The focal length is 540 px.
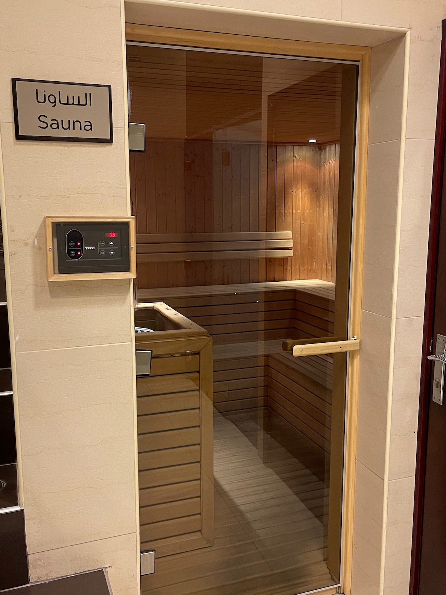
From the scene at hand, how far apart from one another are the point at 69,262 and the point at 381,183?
1090 millimetres

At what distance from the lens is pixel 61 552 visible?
1603mm

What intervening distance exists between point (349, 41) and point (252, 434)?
1.40 meters

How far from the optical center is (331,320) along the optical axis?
2068 mm

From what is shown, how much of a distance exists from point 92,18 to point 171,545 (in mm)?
1719

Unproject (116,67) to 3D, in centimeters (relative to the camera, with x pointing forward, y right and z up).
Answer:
(147, -29, 62)

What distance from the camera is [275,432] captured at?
6.66 ft

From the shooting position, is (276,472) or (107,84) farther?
(276,472)

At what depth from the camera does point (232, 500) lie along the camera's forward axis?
2.03m

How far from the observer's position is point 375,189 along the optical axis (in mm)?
1916

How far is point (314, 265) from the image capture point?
6.65 ft

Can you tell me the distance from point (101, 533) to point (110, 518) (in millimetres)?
54

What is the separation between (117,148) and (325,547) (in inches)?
68.7

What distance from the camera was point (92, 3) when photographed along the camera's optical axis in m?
1.42

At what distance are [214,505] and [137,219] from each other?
3.53 feet

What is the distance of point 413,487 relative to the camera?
1994mm

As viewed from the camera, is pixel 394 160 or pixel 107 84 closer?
pixel 107 84

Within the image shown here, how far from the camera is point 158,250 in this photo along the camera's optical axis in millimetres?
1776

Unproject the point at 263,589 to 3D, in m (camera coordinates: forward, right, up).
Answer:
(2.11, 0.16, -1.14)

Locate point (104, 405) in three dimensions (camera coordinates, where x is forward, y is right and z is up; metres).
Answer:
(1.59, -0.35, -0.32)

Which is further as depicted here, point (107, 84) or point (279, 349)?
point (279, 349)
